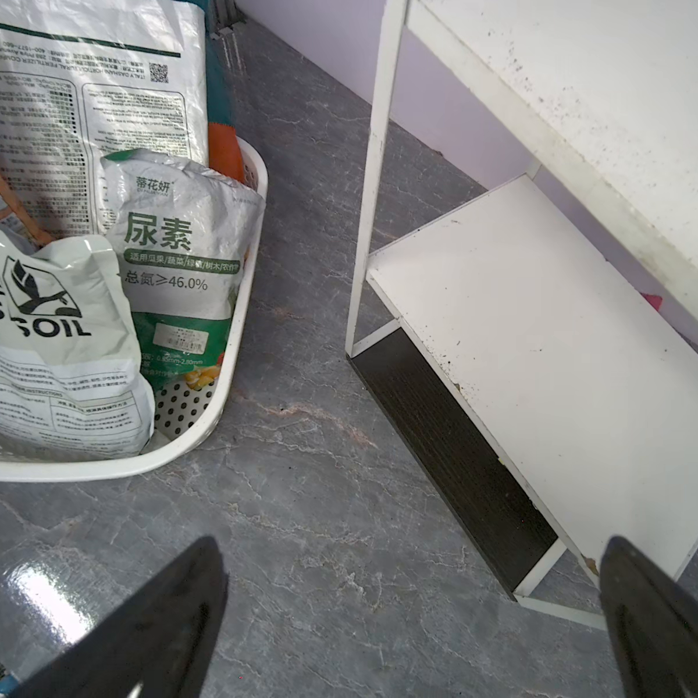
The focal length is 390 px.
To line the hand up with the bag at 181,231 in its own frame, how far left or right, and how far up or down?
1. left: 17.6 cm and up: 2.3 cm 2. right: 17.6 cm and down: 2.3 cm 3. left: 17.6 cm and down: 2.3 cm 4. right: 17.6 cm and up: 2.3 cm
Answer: 1
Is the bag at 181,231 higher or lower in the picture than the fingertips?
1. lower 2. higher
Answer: 2
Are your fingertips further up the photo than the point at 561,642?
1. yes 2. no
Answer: 1
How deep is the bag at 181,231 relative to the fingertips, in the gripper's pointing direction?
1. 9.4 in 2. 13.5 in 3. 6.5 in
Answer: 1
